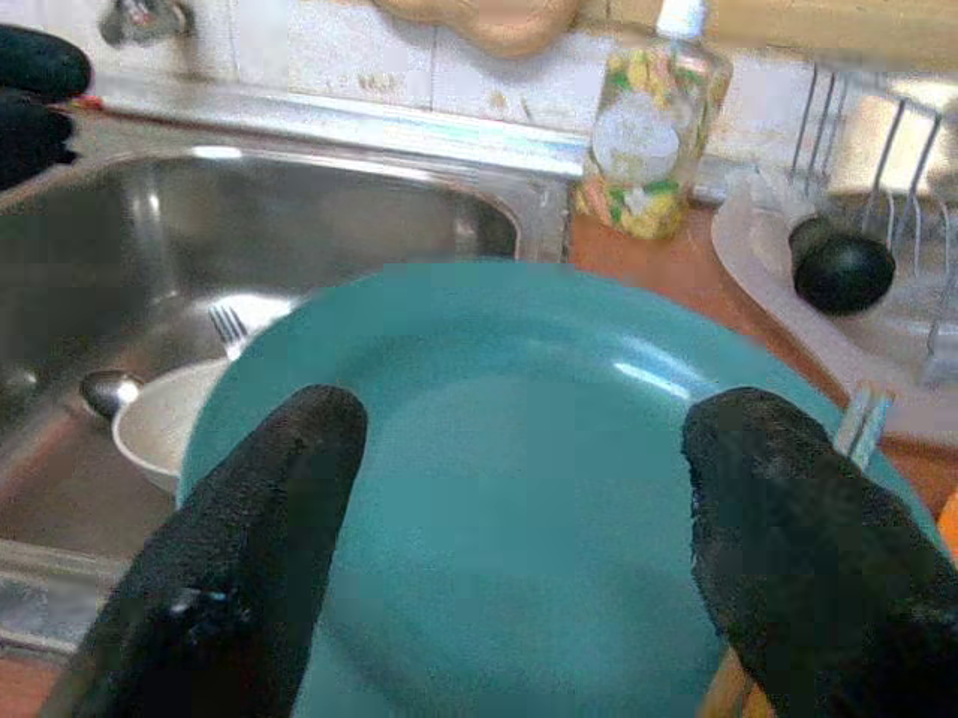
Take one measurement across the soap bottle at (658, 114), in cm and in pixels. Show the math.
Actual size: about 7.5 cm
Edges: (601, 95), (706, 131)
Size in pixels = sqrt((706 - 601)^2 + (131 - 95)^2) = 111 px
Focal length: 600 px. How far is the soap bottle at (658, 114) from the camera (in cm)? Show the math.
Distance from the camera = focal length * actual size / size in pixels = 600 * 7.5 / 111 = 40.5 cm
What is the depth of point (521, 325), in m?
0.270
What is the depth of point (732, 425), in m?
0.087
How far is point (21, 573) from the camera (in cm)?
17.6
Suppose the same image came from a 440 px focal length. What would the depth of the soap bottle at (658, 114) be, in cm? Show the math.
Distance from the camera = focal length * actual size / size in pixels = 440 * 7.5 / 111 = 29.7 cm
